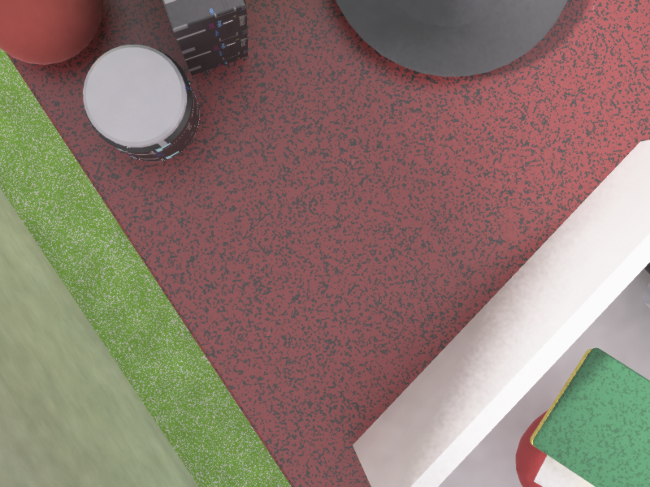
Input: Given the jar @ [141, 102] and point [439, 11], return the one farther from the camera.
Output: Point [439, 11]
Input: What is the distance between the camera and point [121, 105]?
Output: 22.6 in
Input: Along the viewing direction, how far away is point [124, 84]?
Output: 22.6 in
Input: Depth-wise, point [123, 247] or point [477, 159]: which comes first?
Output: Point [477, 159]
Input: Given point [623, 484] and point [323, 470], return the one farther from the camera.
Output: Point [323, 470]
